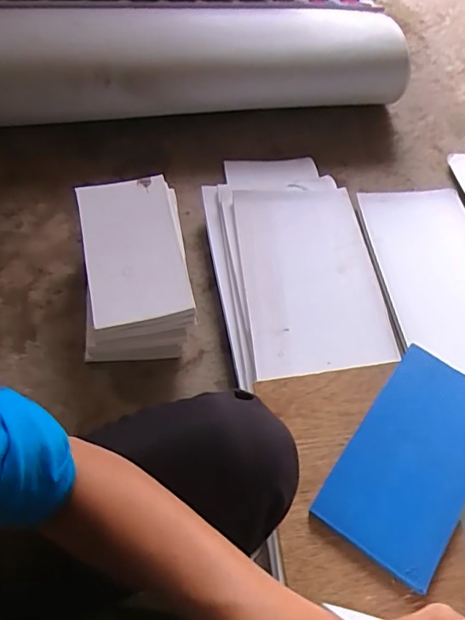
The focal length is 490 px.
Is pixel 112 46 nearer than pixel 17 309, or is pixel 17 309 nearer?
pixel 17 309

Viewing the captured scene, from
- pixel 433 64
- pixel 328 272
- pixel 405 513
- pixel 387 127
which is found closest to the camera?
pixel 405 513

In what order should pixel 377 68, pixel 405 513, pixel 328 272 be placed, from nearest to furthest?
pixel 405 513, pixel 328 272, pixel 377 68

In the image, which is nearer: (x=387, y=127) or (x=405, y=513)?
(x=405, y=513)

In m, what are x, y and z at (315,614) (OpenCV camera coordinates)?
(0.044, 0.162, 0.261)

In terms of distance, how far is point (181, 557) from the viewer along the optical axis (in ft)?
0.922

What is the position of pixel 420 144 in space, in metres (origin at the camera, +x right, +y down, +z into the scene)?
(0.429, -0.379, 1.124)

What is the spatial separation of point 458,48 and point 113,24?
908 mm

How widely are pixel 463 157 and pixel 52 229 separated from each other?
0.874 meters

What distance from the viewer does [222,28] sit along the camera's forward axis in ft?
3.499

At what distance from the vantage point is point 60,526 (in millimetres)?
308

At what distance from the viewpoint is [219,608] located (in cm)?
26.3

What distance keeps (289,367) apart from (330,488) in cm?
17.8

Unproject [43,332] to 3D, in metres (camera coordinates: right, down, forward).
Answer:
(-0.315, 0.038, 0.822)

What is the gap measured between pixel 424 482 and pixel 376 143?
0.790 metres

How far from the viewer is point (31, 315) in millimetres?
845

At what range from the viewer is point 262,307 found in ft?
2.616

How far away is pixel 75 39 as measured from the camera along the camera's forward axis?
1.138 meters

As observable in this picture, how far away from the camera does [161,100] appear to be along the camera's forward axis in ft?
3.429

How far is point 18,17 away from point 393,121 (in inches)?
34.76

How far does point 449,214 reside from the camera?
97.4 cm

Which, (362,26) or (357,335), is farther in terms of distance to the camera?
(362,26)

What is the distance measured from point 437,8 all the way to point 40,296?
1378 millimetres
